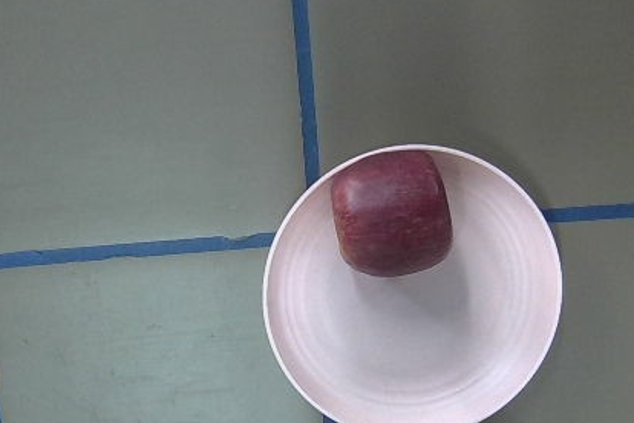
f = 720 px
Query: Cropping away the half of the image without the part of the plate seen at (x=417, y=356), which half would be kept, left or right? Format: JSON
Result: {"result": "right"}
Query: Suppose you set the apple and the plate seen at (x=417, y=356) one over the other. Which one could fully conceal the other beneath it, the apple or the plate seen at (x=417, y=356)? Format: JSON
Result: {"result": "the plate"}
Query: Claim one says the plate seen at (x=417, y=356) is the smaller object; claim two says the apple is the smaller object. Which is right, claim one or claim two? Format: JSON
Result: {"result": "claim two"}
